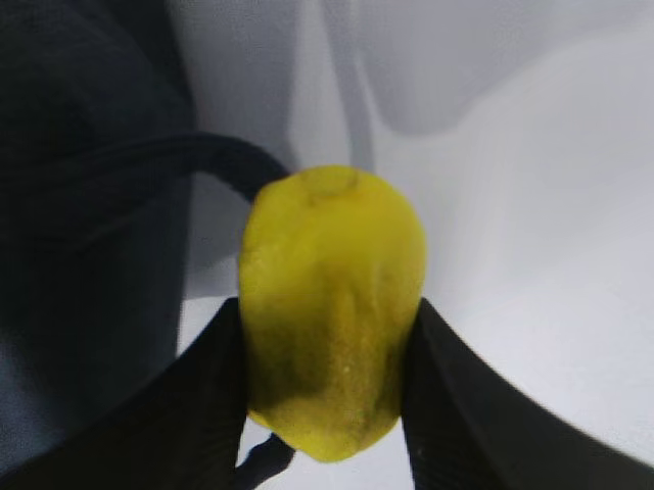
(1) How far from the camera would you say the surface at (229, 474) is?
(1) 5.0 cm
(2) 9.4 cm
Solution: (2) 9.4 cm
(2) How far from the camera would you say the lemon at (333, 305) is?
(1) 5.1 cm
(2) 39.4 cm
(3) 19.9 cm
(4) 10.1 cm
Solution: (4) 10.1 cm
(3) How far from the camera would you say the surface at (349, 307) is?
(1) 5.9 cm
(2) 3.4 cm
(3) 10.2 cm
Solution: (3) 10.2 cm
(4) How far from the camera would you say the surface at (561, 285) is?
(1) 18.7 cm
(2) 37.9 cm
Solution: (1) 18.7 cm
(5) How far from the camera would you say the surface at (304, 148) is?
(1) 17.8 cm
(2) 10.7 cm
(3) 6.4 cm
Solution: (1) 17.8 cm
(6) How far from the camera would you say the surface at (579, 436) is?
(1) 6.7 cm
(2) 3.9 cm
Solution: (1) 6.7 cm
